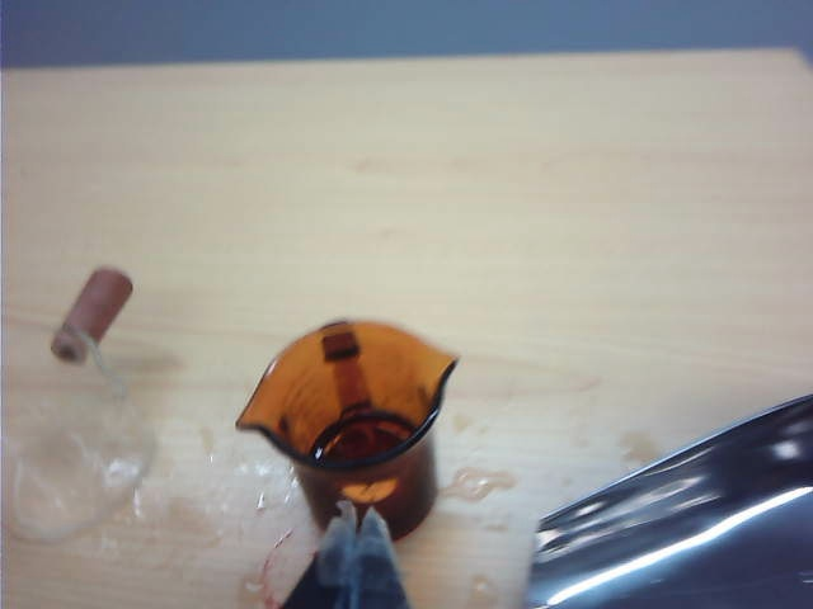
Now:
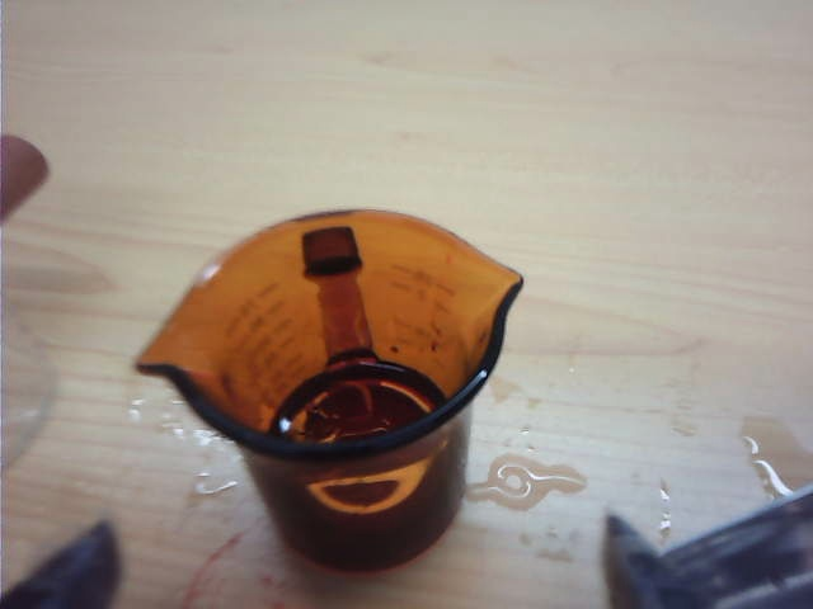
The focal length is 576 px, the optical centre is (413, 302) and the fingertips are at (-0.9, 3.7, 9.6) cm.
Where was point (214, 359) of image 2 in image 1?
[277, 416]
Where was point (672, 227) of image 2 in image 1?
[583, 297]
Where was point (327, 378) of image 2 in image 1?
[342, 423]
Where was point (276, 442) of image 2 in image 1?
[316, 461]
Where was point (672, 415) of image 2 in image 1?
[574, 434]
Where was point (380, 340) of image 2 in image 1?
[374, 397]
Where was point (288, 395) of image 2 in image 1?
[319, 434]
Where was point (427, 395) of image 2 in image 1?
[405, 430]
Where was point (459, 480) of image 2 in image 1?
[432, 484]
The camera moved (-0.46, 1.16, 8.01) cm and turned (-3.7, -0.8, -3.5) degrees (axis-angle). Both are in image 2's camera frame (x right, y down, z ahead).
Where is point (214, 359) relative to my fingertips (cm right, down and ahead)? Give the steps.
Match in image 1: (277, 416)
Lens distortion: small
Corrected for the turn = (277, 416) rotated by (3.7, 0.8, 3.5) degrees = (281, 369)
Shift in x = 281 - 214 = 67 px
Pixels from centre = 281 - 413 = -132 px
Depth = (focal length * move right - pixels from centre * move ahead) / shift = (576 * (-0.46) - (-132) * 8.01) / 67 = (-264.96 - (-1057.32)) / 67 = 792.36 / 67 = 11.8 cm
Right of the camera = (x - centre x) * depth / focal length = (214 - 413) * 11.8 / 576 = -4.1 cm
Down from the camera = (y - centre y) * depth / focal length = (359 - 302) * 11.8 / 576 = 1.2 cm
Offset = (right, down, depth) - fingertips = (-4.1, 1.2, 11.8) - (-0.9, 3.7, 9.6) = (-3.2, -2.5, 2.2) cm
Between the fingers? no
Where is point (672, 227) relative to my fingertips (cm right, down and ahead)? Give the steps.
Match in image 1: (583, 297)
Lens distortion: small
Corrected for the turn = (583, 297) rotated by (3.7, 0.8, 3.5) degrees = (593, 270)
Shift in x = 593 - 672 = -79 px
Pixels from centre = 593 - 413 = 180 px
Depth = (focal length * move right - pixels from centre * move ahead) / shift = (576 * (-0.46) - 180 * 8.01) / (-79) = (-264.96 - 1441.8) / (-79) = -1706.76 / (-79) = 21.6 cm
Right of the camera = (x - centre x) * depth / focal length = (672 - 413) * 21.6 / 576 = 9.7 cm
Down from the camera = (y - centre y) * depth / focal length = (227 - 302) * 21.6 / 576 = -2.8 cm
Offset = (right, down, depth) - fingertips = (9.7, -2.8, 21.6) - (-0.9, 3.7, 9.6) = (10.6, -6.5, 12.0) cm
Between the fingers? no
